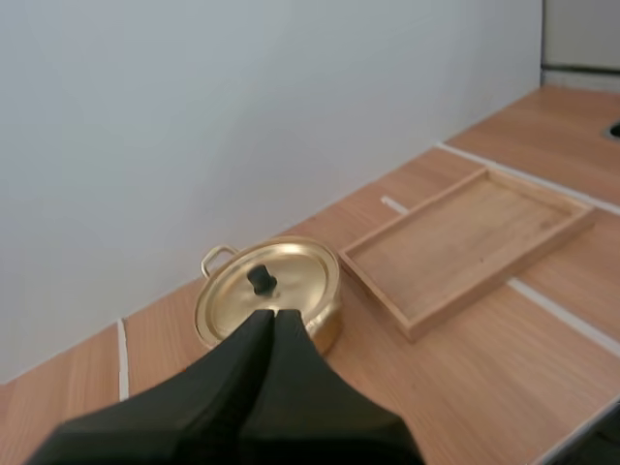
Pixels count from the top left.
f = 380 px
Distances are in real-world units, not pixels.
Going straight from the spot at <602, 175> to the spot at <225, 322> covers 0.512m.
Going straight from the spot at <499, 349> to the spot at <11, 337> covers 0.621m.
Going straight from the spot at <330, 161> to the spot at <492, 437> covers 0.435m.
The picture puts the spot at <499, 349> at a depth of 0.355m.
